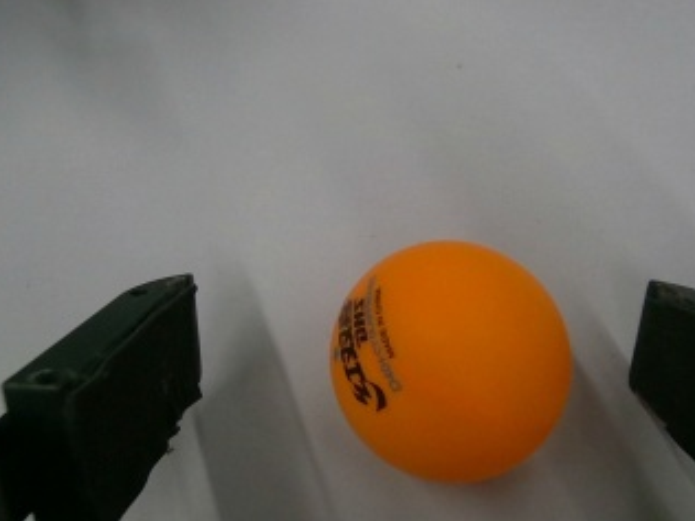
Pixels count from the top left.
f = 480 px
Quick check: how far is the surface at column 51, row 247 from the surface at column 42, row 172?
The vector from the surface at column 51, row 247 to the surface at column 42, row 172 has a length of 25 millimetres.
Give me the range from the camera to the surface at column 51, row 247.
The surface at column 51, row 247 is at a depth of 124 millimetres.
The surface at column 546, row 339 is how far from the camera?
The depth of the surface at column 546, row 339 is 71 millimetres.
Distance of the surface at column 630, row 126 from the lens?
The range from the camera to the surface at column 630, row 126 is 125 millimetres.
